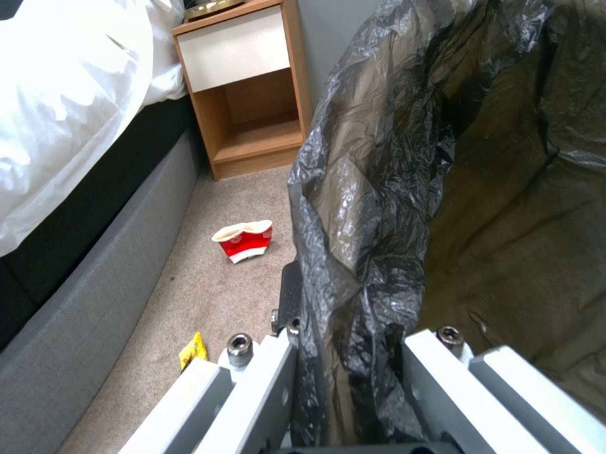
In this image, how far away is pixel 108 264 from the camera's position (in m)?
0.651

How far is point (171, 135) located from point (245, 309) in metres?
0.512

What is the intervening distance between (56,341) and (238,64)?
74.9 centimetres

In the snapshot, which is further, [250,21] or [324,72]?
[324,72]

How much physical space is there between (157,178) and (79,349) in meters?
0.372

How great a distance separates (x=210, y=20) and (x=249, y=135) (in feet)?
1.162

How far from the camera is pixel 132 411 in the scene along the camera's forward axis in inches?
22.95

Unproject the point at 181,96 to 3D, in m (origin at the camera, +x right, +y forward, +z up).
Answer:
(-0.402, 1.020, 0.334)

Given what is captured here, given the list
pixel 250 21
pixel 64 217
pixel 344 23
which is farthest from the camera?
pixel 344 23

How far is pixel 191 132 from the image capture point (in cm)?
105.8

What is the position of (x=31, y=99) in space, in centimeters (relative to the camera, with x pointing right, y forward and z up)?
(-48.3, 54.0, 17.4)

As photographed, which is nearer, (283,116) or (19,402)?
(19,402)

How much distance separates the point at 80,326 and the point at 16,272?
0.124m

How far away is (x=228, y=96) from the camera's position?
4.145 feet

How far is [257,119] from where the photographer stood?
4.269 ft

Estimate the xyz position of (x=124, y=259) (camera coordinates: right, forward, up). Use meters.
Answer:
(-0.401, 0.690, -0.050)

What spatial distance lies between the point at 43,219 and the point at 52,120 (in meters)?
0.140

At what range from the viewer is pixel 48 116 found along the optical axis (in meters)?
0.563

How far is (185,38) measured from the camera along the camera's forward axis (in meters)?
0.968

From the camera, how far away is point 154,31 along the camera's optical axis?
35.28 inches

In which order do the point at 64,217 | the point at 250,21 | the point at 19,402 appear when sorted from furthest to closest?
the point at 250,21 > the point at 64,217 > the point at 19,402

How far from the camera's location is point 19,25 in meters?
0.554
